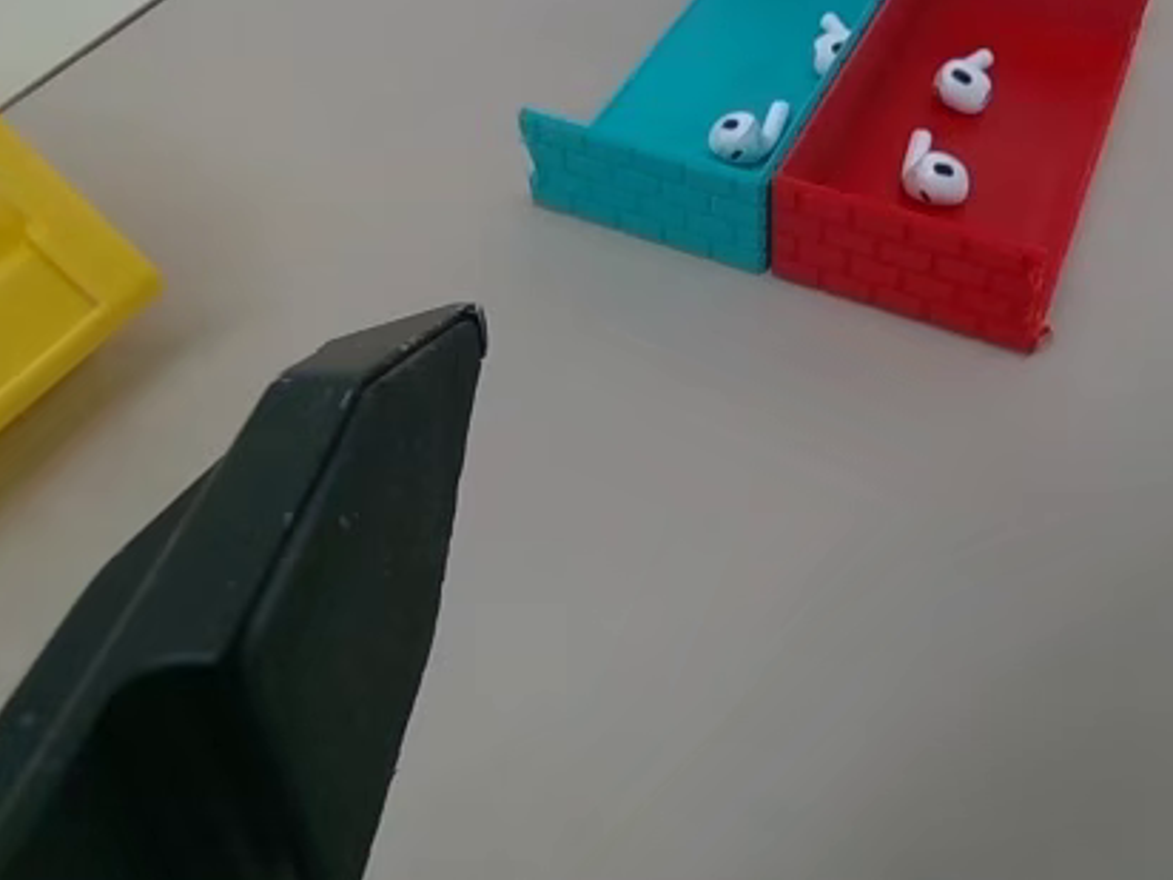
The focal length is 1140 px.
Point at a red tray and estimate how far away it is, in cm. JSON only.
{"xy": [1054, 7], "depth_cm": 37.1}
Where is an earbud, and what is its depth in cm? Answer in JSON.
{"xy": [935, 177], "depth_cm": 30.3}
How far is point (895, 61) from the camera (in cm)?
35.3
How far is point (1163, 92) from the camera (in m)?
0.35
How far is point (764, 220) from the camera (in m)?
0.29
